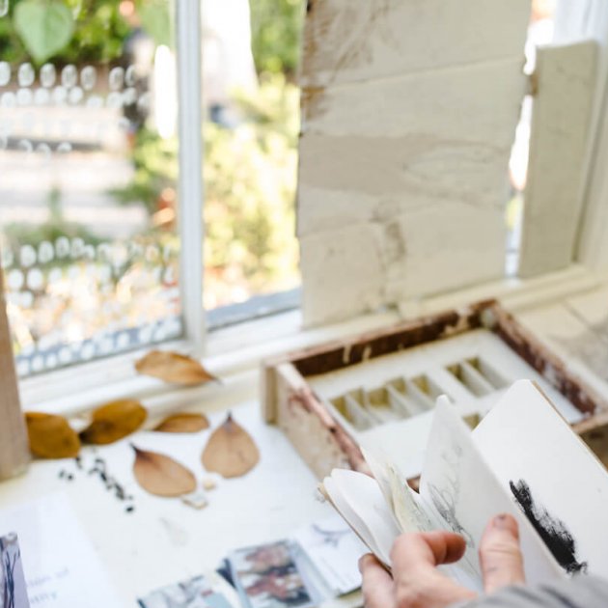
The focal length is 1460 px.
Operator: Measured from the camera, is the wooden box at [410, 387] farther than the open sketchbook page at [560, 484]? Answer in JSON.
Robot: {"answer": true}
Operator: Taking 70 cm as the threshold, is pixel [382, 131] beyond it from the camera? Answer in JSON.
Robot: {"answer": true}
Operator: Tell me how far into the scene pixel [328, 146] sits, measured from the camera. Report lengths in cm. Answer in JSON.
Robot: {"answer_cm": 150.6}
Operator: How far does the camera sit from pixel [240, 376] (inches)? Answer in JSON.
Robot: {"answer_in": 63.5}
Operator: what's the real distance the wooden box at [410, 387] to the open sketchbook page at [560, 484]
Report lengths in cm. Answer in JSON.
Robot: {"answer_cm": 42.2}
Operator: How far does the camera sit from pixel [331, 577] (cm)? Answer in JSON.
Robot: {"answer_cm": 141.0}
